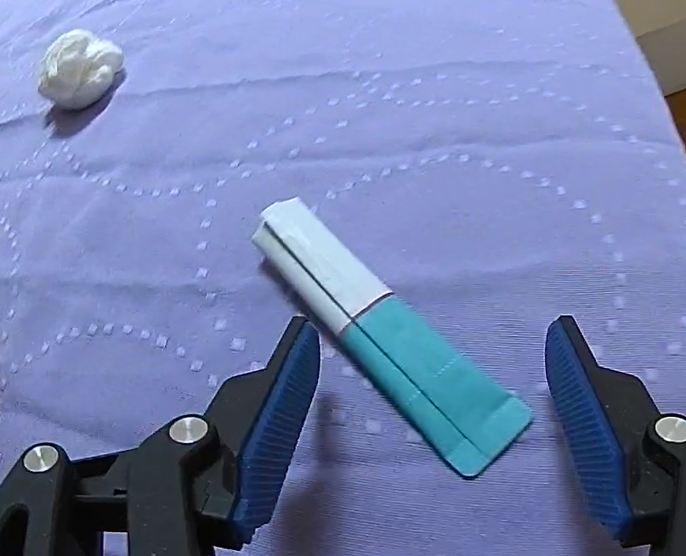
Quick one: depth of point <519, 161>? approximately 17.1 centimetres
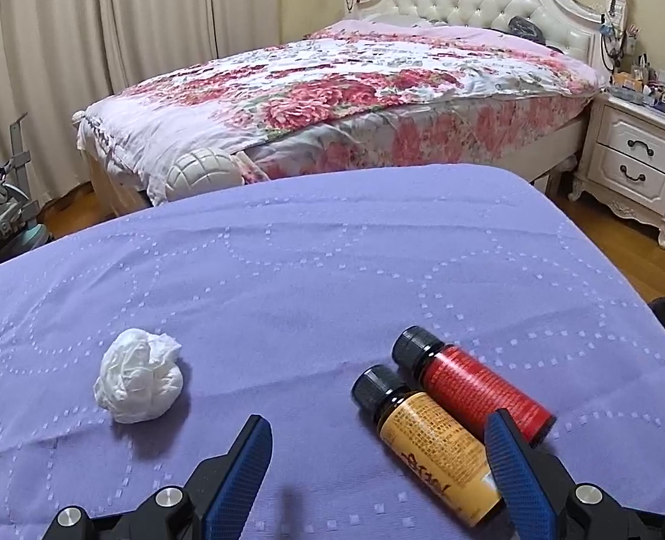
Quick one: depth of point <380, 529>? approximately 10.5 centimetres
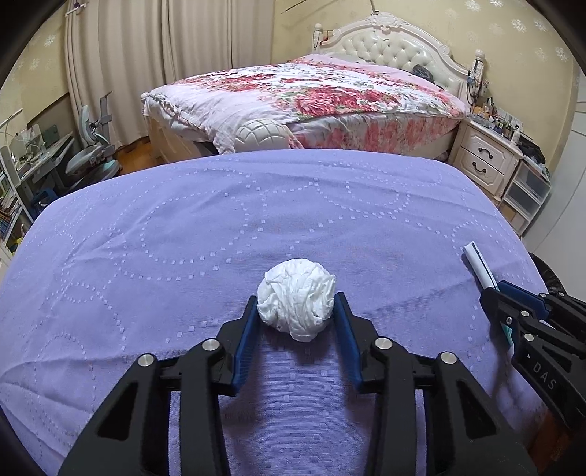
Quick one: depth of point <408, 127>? approximately 68.1 centimetres
